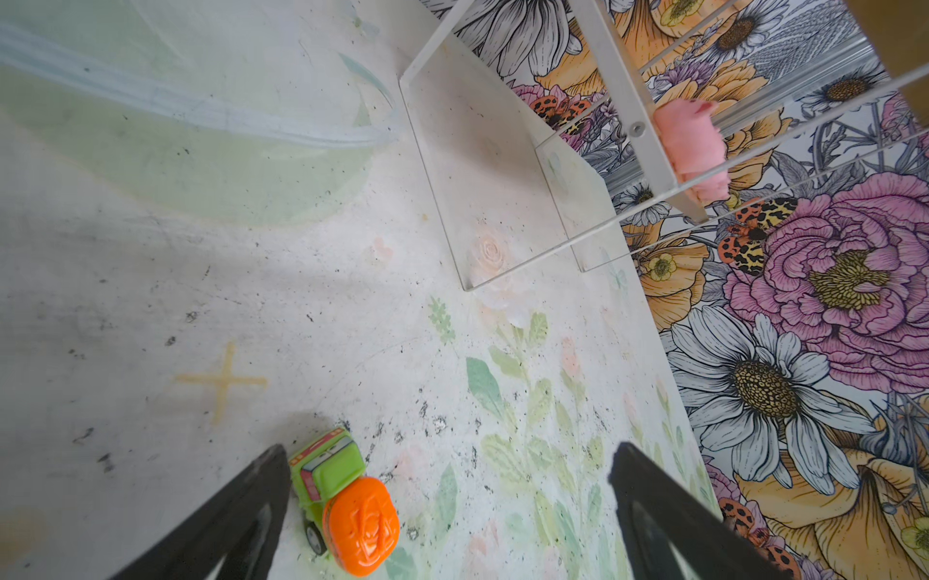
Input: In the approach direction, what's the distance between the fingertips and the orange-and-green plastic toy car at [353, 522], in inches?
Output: Roughly 0.4 in.
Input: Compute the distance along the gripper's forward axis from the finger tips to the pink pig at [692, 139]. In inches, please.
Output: Around 5.6 in to go.
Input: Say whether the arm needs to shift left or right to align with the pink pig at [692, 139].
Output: The answer is right.
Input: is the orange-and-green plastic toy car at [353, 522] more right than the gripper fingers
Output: no
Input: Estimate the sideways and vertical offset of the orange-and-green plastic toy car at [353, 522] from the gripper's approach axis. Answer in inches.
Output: Move the gripper 1.5 in left and 1.8 in down.
